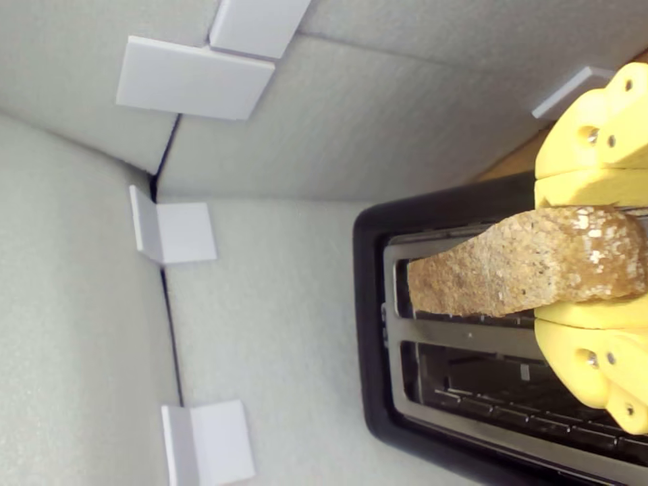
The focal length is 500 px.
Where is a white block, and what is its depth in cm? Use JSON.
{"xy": [187, 79], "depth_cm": 43.4}
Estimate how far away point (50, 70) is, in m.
0.404
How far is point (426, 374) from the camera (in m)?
0.475
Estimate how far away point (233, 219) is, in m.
0.637
